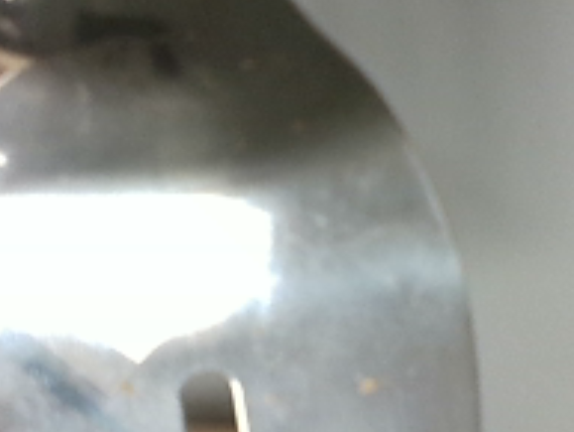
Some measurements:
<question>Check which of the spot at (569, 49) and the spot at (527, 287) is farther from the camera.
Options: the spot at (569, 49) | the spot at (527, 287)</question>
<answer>the spot at (527, 287)</answer>
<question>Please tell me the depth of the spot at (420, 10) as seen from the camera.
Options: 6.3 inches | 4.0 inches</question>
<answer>6.3 inches</answer>
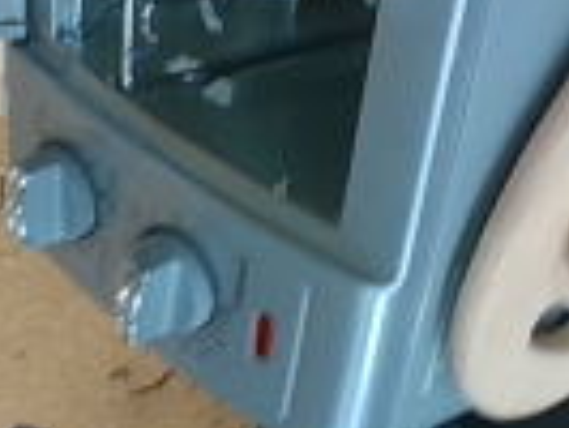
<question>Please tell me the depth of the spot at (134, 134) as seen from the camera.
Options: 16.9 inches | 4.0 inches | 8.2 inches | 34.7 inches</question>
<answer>16.9 inches</answer>
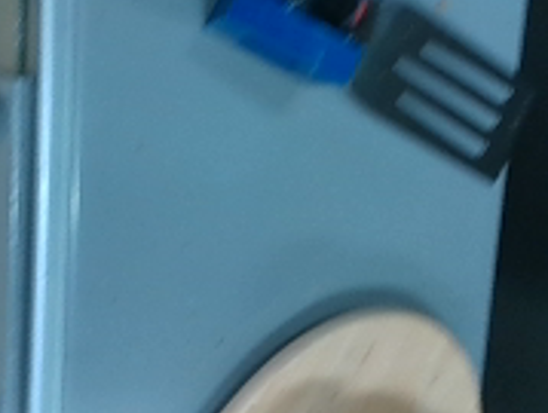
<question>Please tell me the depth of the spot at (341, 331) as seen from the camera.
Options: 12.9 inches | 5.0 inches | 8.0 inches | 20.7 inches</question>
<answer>12.9 inches</answer>
